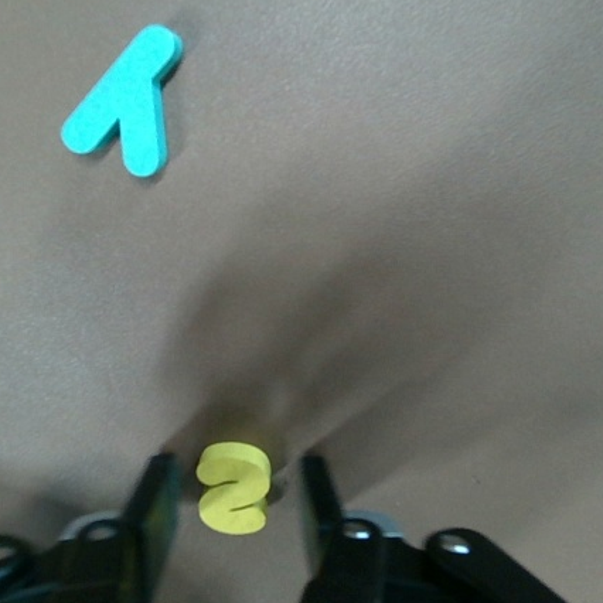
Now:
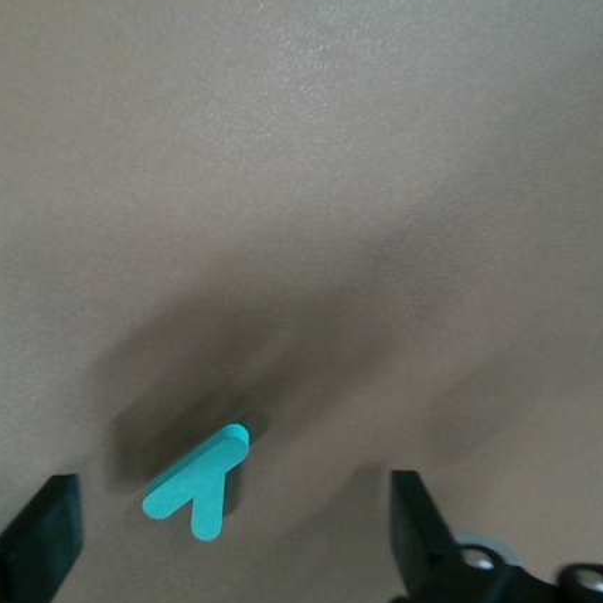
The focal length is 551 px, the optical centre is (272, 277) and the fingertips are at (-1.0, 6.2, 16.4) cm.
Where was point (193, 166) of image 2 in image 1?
out of view
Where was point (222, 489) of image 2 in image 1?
[152, 103]
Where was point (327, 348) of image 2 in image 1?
out of view
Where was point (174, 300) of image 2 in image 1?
out of view
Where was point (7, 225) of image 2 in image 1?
out of view
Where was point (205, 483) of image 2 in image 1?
[130, 98]
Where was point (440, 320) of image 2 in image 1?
out of view
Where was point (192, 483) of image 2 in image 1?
[114, 98]
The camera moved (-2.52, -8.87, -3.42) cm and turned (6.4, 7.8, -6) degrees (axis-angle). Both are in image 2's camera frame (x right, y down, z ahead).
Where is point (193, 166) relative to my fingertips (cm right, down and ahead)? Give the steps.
In image 1: out of view, so can't triangulate
Depth by eye ≈ 14.8 cm
Right of the camera = (x − centre x) × depth / focal length = (193 − 272) × 14.8 / 551 = -2.1 cm
Down from the camera = (y − centre y) × depth / focal length = (166 − 277) × 14.8 / 551 = -3.0 cm
Offset = (right, down, depth) − fingertips = (-2.1, -3.0, 14.8) − (-1.0, 6.2, 16.4) = (-1.1, -9.2, -1.6) cm
Is that point where the fingertips would close? no
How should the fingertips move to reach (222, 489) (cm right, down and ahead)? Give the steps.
In image 1: (152, 103)
Lens distortion: small
Without the rotation = (152, 103) rotated by (-6.4, -7.8, 6) degrees = (92, 148)
Shift in y = 148 − 489 = -341 px
Pixels from centre = 148 − 277 = -129 px
Depth = (focal length × move down − pixels from centre × move ahead) / shift = (551 × (-8.87) − (-129) × (-3.42)) / (-341) = (-4887.37 − 441.18) / (-341) = -5328.55 / (-341) = 15.6 cm
Right of the camera = (x − centre x) × depth / focal length = (222 − 272) × 15.6 / 551 = -1.4 cm
Down from the camera = (y − centre y) × depth / focal length = (489 − 277) × 15.6 / 551 = 6.0 cm
Offset = (right, down, depth) − fingertips = (-1.4, 6.0, 15.6) − (-1.0, 6.2, 16.4) = (-0.4, -0.2, -0.8) cm
Is that point where the fingertips would close? yes
